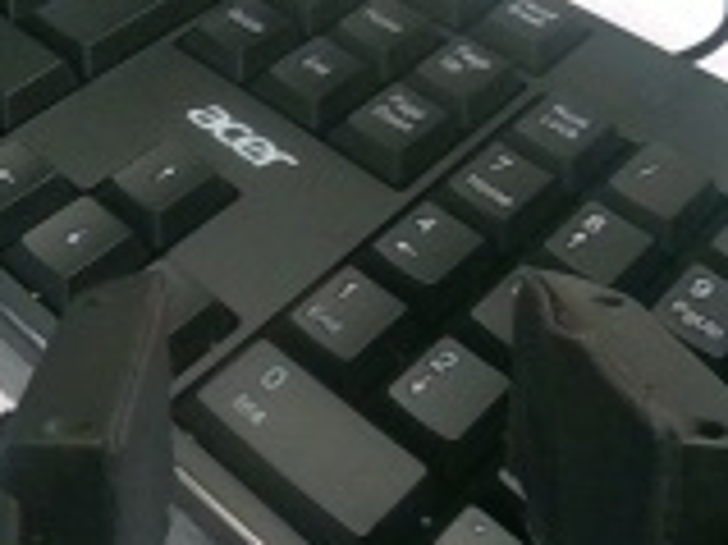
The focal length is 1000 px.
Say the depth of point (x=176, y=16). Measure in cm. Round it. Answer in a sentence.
From the viewpoint of this photo, point (x=176, y=16) is 20 cm away.
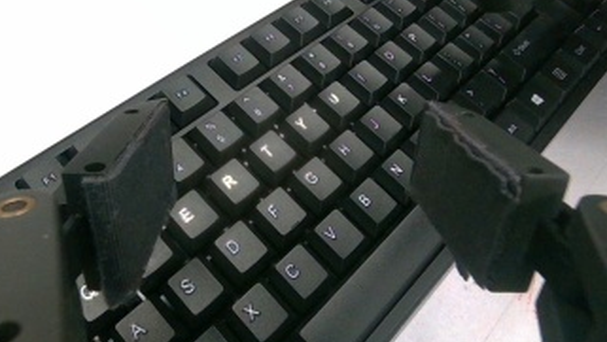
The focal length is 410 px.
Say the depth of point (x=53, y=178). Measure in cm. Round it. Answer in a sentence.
From the viewpoint of this photo, point (x=53, y=178) is 13 cm away.
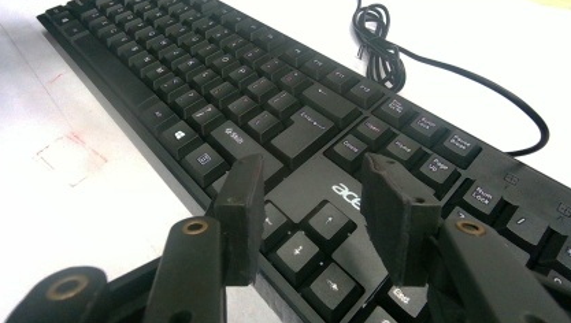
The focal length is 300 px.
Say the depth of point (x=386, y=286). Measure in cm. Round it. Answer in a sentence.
From the viewpoint of this photo, point (x=386, y=286) is 11 cm away.
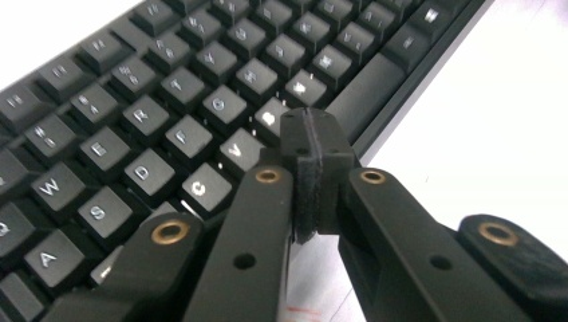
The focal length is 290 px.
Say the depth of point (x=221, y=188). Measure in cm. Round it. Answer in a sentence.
From the viewpoint of this photo, point (x=221, y=188) is 10 cm away.
